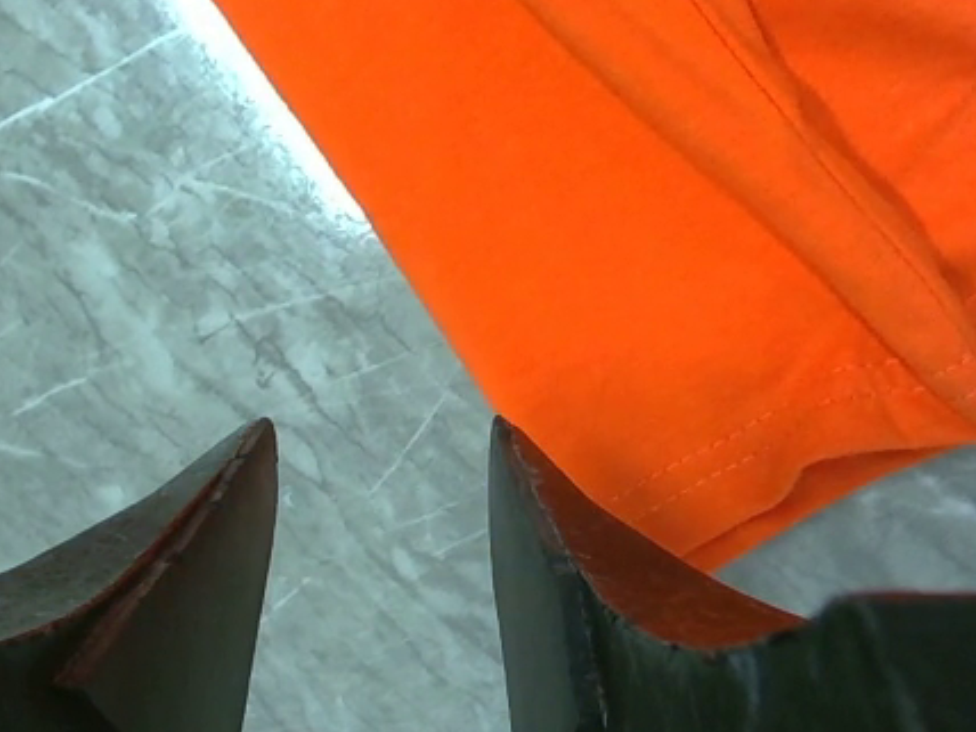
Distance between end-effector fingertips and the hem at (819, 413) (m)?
0.093
